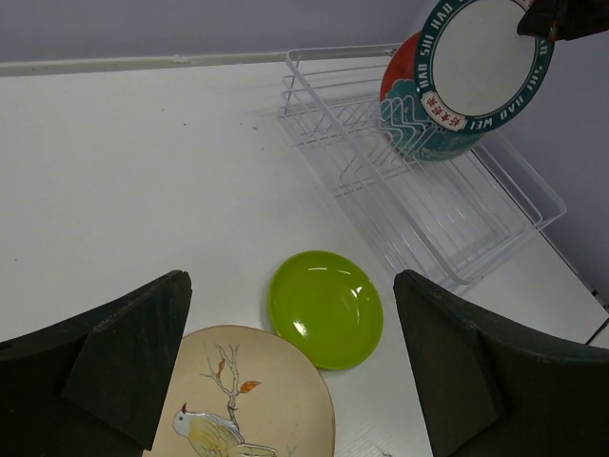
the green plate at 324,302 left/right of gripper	right
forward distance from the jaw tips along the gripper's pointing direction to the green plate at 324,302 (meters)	0.148
